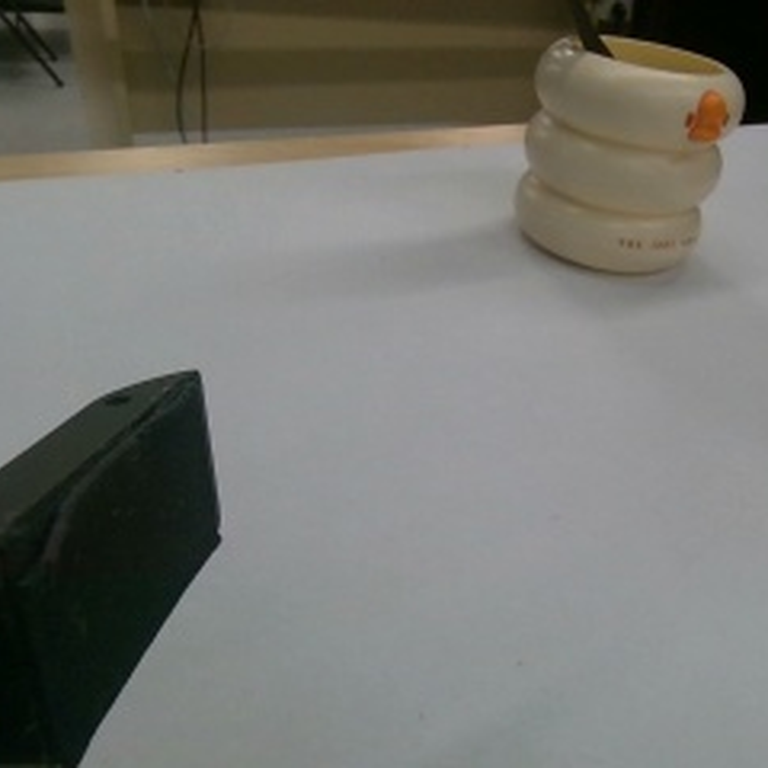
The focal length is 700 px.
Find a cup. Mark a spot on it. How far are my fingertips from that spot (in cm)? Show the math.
Where the fingertips would meet: pixel (542, 430), depth ≈ 11.4 cm
Cup: pixel (635, 116), depth ≈ 31.1 cm
Ahead = object depth − fingertip depth = 31.1 − 11.4 = 19.7 cm
Right of the fingertips ≈ 5.9 cm
Down from the fingertips ≈ -12.8 cm
Total distance = √(ahead² + right² + down²) = √(19.7² + 5.9² + (-12.8)²) = 24.2 cm
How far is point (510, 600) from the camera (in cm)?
19.1
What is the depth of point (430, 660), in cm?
17.3
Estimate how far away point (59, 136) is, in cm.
229.3
